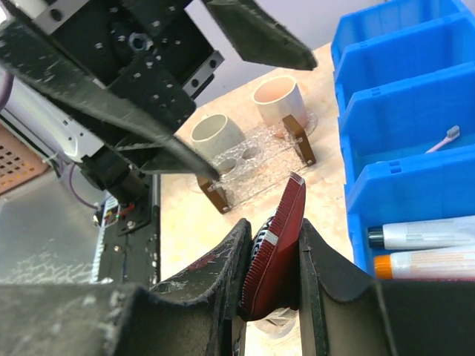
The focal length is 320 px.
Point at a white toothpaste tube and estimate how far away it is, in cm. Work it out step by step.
Location: (466, 230)
Endpoints: (444, 219), (447, 246)
Apparent size = √((447 − 444)² + (246 − 219)²) = 27 px
Actual size ≈ 3.2 cm
Distance from the camera = focal length × actual size ÷ apparent size = 320 × 3.2 ÷ 27 = 37.9 cm
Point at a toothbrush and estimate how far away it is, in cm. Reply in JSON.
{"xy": [453, 133], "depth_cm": 47.0}
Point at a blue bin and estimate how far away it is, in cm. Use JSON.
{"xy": [431, 47], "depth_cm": 54.5}
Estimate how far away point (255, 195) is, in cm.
55.8
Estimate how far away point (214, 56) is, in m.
0.229
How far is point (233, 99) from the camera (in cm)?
83.2
